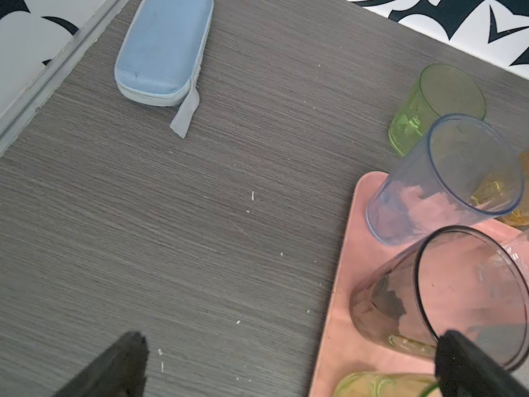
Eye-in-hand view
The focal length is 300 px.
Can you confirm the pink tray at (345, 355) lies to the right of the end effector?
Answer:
Yes
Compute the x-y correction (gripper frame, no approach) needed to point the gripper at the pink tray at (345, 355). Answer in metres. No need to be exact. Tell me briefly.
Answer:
Shift 0.06 m right and 0.19 m down.
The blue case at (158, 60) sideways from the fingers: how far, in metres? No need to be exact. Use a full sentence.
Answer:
I need to move sideways to line up with the blue case at (158, 60), and the move is 0.14 m left.
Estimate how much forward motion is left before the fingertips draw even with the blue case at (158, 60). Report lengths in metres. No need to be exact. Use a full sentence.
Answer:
The remaining forward travel before the fingers are even with the blue case at (158, 60) is 0.29 m.
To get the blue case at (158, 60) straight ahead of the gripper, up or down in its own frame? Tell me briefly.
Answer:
Move up.
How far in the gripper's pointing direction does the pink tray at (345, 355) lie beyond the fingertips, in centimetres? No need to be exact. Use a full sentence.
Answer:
Depth-wise, along the approach, the pink tray at (345, 355) lies in front of the fingers by 13 cm.
